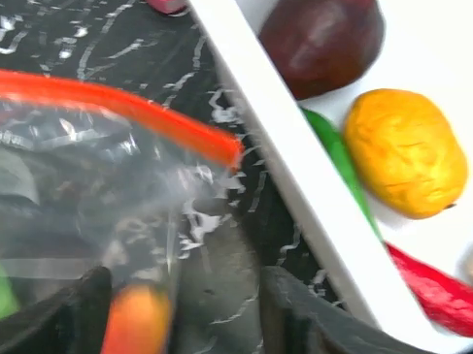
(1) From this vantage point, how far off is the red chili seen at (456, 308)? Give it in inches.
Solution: Depth: 9.9 in.
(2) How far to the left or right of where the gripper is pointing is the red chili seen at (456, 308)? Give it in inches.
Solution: Should be 6.2 in to the right.
